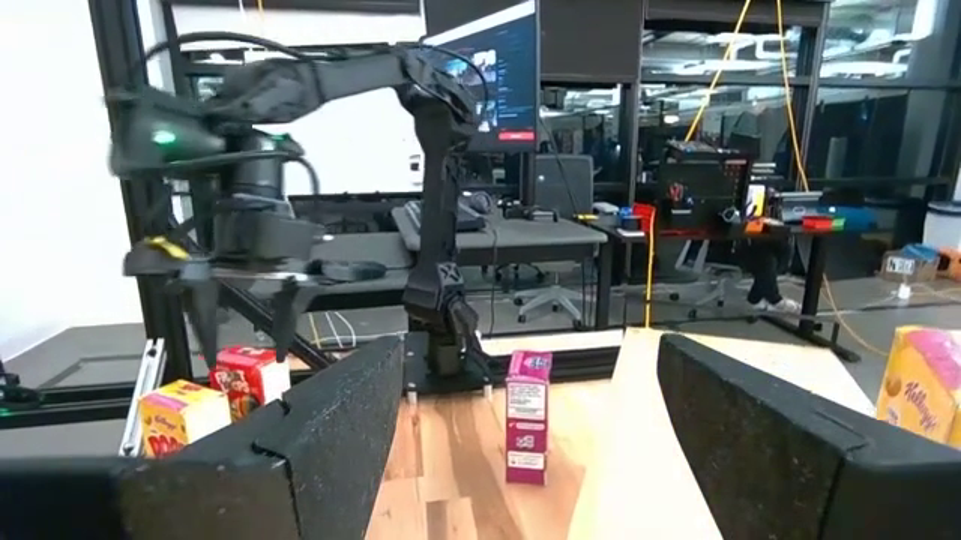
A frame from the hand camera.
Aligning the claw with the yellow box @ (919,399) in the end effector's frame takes 147 millimetres right and 52 millimetres down.
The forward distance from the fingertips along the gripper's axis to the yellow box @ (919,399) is 54 millimetres.
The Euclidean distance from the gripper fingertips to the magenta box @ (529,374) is 391 millimetres.
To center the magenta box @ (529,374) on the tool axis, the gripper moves 27 millimetres right and 214 millimetres down.
